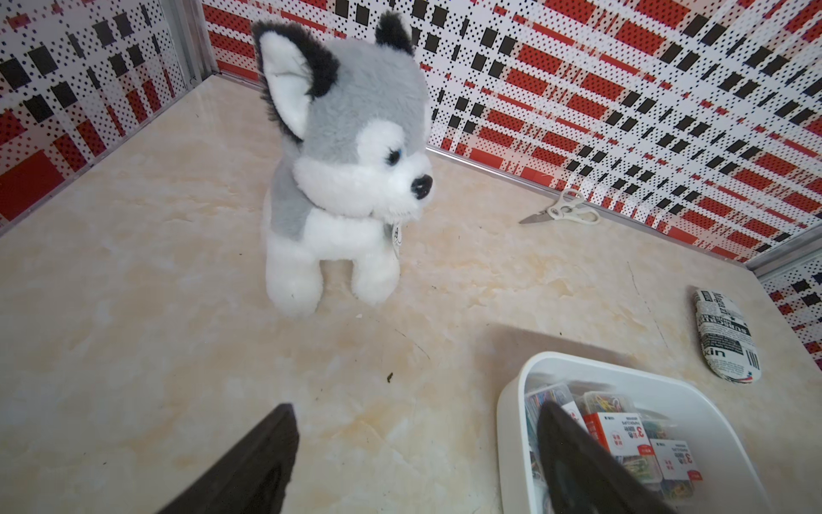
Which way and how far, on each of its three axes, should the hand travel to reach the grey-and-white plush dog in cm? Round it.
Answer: left by 4 centimetres, up by 9 centimetres and forward by 12 centimetres
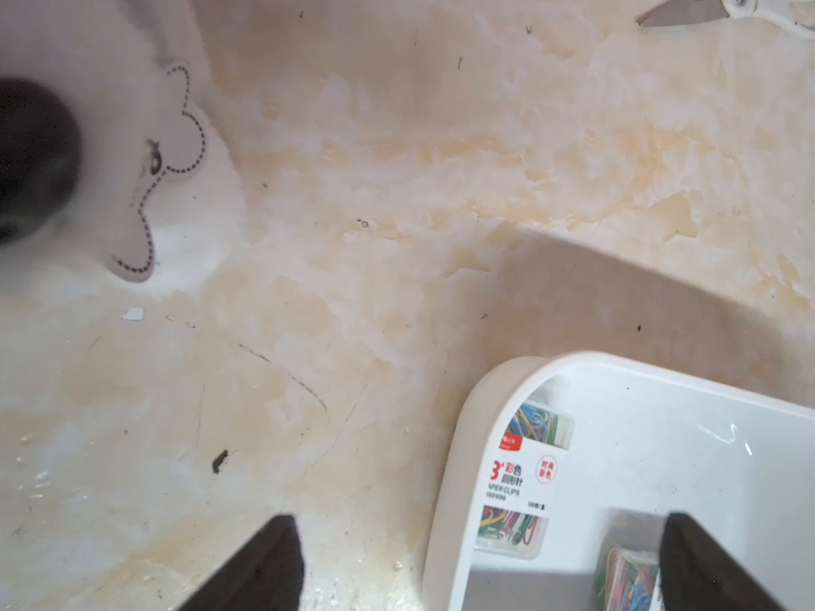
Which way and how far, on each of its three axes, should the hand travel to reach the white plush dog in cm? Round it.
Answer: left by 5 centimetres, up by 9 centimetres and back by 1 centimetre
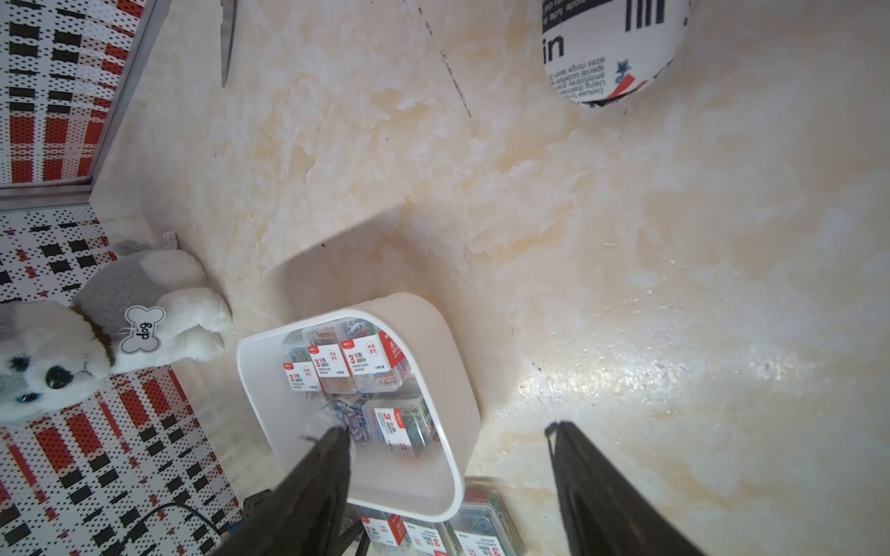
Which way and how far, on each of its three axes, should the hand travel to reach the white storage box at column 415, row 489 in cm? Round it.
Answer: left by 3 centimetres, down by 18 centimetres and forward by 10 centimetres
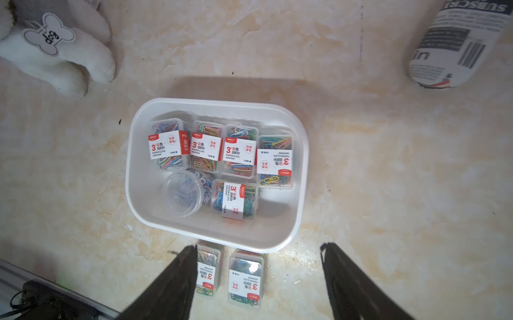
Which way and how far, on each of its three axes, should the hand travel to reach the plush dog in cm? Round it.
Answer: left by 28 centimetres, up by 10 centimetres and forward by 27 centimetres
